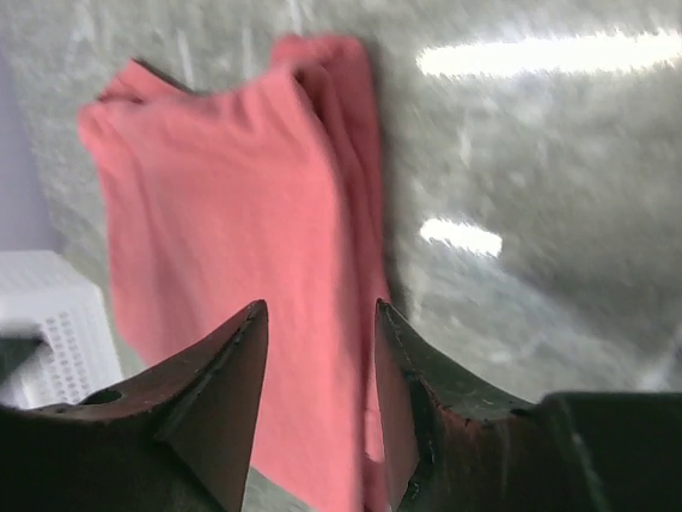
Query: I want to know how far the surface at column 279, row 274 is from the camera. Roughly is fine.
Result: 22 cm
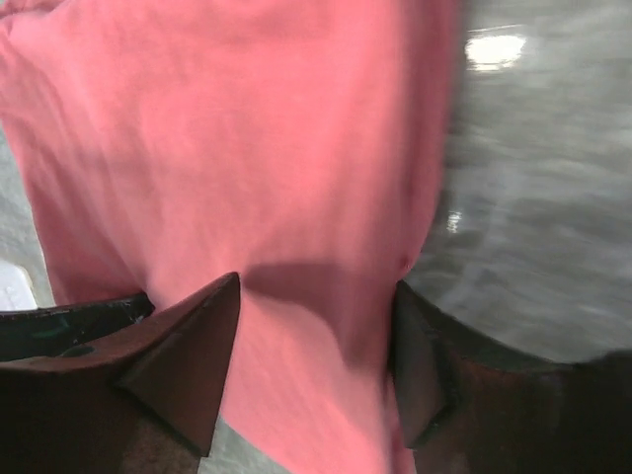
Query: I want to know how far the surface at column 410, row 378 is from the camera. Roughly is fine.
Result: 10 cm
